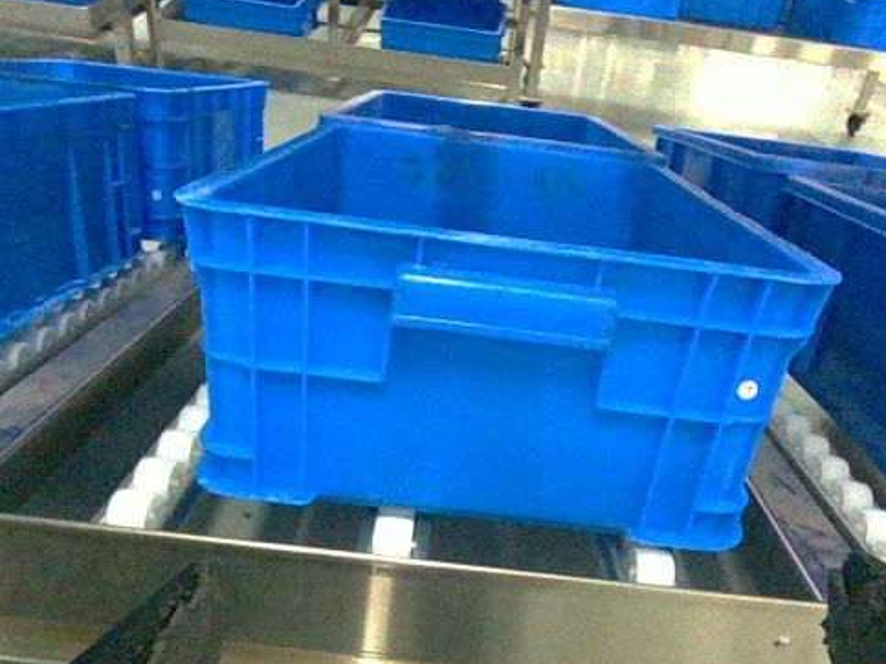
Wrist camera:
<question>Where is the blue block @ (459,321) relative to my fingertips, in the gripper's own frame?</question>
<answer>1.0 cm to the left, 5.3 cm down, 23.9 cm forward</answer>
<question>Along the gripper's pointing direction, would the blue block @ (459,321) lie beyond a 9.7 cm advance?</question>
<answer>Yes</answer>
